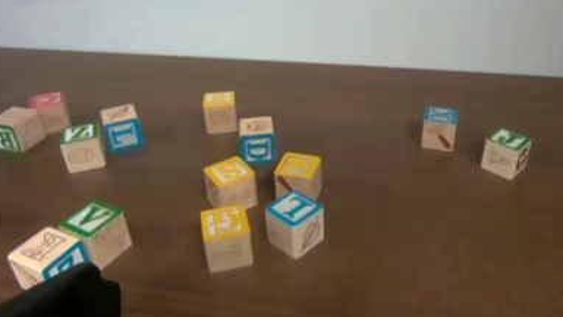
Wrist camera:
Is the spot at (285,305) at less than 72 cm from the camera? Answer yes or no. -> yes
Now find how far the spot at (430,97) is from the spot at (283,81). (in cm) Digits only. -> 17.9
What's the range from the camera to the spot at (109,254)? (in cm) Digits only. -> 34.8
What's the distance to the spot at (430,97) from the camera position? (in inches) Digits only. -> 20.9
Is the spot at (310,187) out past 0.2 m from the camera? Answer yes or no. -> yes
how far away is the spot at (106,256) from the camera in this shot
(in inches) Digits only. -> 13.6
